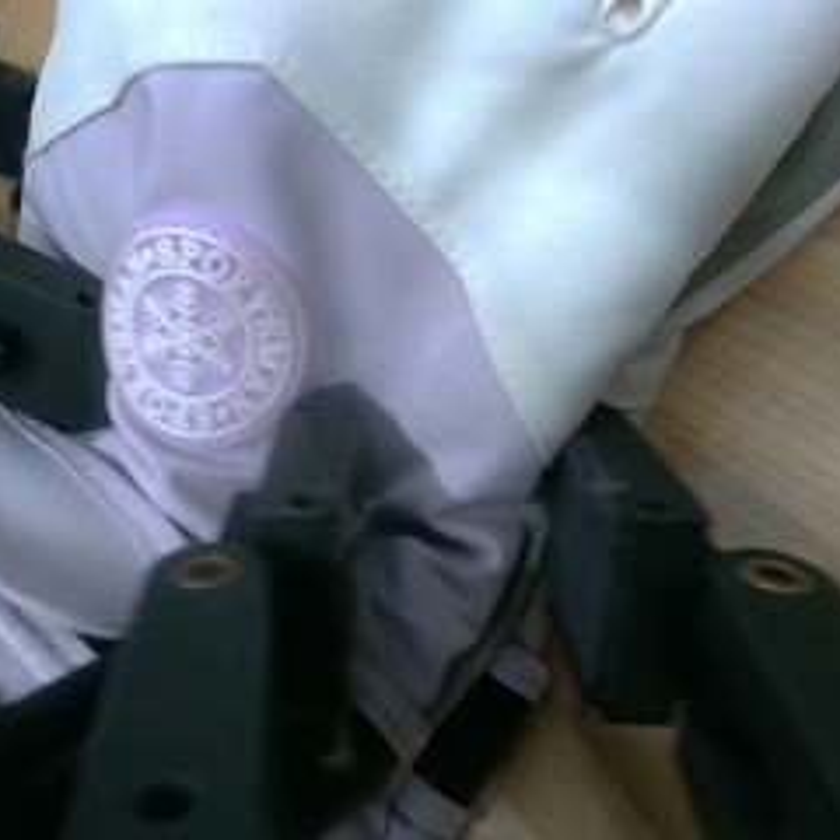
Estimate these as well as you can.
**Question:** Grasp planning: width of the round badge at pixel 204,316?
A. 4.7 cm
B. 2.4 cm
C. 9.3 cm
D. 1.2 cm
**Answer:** B. 2.4 cm

